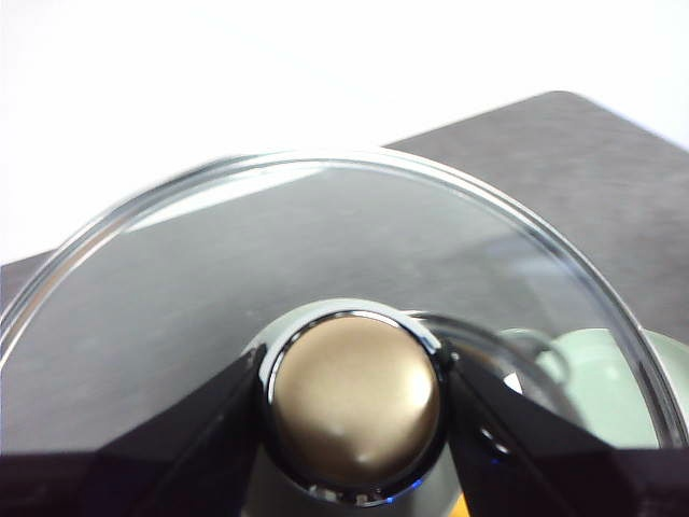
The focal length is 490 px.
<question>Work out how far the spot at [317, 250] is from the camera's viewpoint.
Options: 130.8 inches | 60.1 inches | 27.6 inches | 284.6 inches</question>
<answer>27.6 inches</answer>
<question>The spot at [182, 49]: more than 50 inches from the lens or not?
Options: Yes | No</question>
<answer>No</answer>
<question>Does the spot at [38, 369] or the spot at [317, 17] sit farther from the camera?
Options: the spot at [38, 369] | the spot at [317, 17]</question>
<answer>the spot at [317, 17]</answer>
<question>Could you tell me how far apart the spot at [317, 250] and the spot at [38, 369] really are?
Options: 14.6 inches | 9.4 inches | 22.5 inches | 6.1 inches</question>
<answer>14.6 inches</answer>
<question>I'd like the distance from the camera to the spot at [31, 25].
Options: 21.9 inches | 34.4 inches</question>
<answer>21.9 inches</answer>
